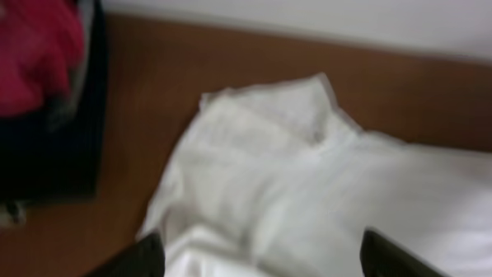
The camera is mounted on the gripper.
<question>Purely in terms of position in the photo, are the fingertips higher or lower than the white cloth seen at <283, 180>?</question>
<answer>lower</answer>
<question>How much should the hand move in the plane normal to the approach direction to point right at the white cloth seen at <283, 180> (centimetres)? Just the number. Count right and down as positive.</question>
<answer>+2.3, +10.9</answer>
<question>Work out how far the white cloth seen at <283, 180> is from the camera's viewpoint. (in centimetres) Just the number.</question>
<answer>33.3</answer>
